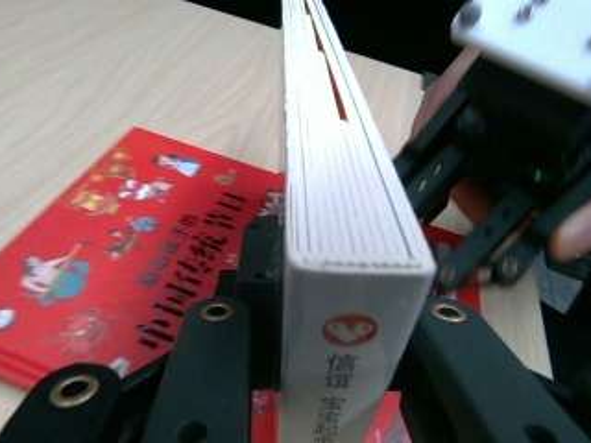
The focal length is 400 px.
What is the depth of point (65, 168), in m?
0.259
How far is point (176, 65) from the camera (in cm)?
37.8
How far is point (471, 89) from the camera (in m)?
0.152
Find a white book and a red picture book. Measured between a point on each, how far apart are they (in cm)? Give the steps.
White book: pixel (359, 261), depth ≈ 4.8 cm
Red picture book: pixel (82, 296), depth ≈ 18.7 cm
Offset across the image ≈ 10.4 cm
Depth offset = 18.7 − 4.8 = 13.9 cm
Straight-line distance = √(offset across the image² + depth offset²) = √(10.4² + 13.9²) = 17.4 cm
